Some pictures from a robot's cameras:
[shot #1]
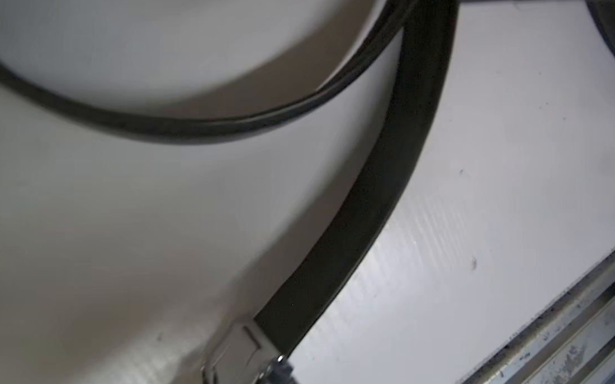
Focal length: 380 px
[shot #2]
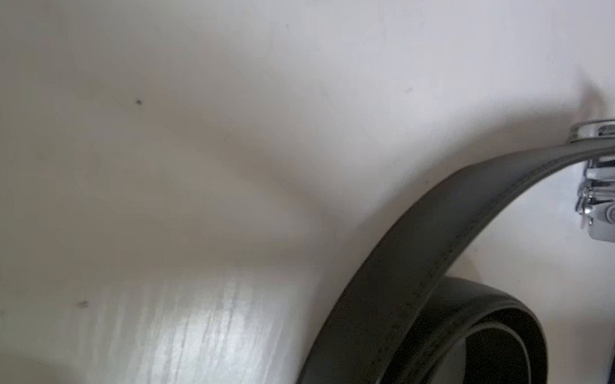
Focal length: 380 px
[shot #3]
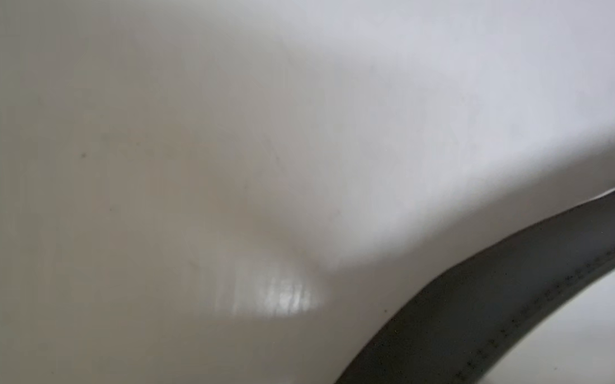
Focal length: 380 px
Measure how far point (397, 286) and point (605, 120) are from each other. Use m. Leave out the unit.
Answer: 0.095
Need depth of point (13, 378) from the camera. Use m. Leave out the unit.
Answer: 0.076
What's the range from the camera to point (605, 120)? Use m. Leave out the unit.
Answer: 0.136
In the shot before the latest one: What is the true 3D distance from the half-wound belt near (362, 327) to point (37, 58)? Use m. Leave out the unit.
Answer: 0.114
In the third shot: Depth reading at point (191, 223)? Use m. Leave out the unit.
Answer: 0.086
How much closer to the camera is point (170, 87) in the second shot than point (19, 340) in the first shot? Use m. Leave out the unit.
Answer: 0.021
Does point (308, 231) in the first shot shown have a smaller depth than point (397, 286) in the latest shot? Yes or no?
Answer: no
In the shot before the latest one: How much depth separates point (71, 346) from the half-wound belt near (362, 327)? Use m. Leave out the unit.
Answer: 0.033
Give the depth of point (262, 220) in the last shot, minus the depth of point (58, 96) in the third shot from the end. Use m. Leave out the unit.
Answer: -0.032
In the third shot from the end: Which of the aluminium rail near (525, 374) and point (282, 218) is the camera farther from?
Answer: aluminium rail near (525, 374)
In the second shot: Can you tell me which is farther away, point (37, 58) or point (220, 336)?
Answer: point (220, 336)
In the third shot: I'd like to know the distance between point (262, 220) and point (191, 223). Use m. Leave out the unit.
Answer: 0.017
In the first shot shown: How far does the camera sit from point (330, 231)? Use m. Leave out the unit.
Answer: 0.154
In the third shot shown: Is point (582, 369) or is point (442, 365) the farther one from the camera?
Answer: point (582, 369)
